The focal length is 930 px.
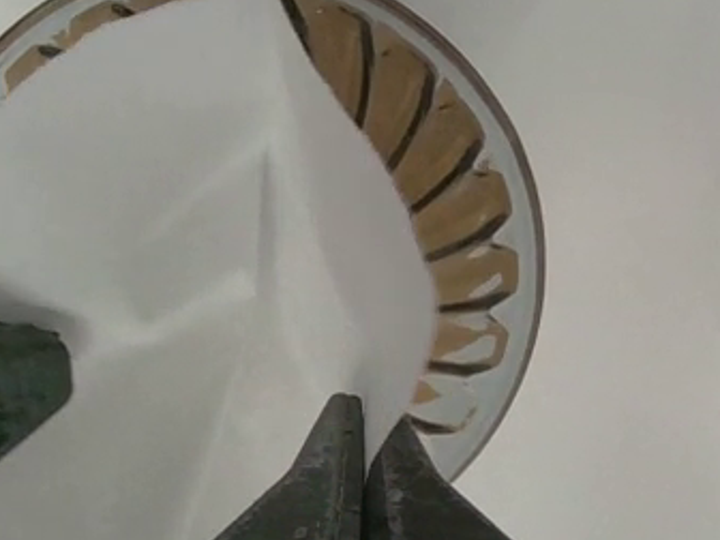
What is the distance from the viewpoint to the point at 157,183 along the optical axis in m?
0.129

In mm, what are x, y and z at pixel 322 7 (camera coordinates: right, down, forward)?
(-6, -44, 156)

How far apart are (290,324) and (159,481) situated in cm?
3.3

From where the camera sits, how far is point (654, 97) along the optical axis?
0.331 metres

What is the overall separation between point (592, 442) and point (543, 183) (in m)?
0.102

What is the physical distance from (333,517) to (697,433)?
299mm

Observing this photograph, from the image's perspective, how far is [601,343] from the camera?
0.345 metres

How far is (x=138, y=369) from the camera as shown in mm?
137

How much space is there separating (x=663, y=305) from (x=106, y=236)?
0.865ft

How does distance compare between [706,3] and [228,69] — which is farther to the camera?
[706,3]

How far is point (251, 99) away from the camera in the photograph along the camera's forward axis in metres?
0.130

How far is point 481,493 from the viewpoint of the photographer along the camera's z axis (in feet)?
1.150

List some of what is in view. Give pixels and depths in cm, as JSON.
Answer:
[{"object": "filter", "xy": [144, 243], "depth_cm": 13.1}]

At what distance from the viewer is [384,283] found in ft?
0.449

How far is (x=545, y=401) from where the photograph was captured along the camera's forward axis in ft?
1.136

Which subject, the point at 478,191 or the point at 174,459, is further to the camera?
the point at 478,191

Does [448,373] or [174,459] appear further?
[448,373]

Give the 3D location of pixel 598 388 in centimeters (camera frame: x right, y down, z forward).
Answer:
(9.1, 4.5, 34.8)
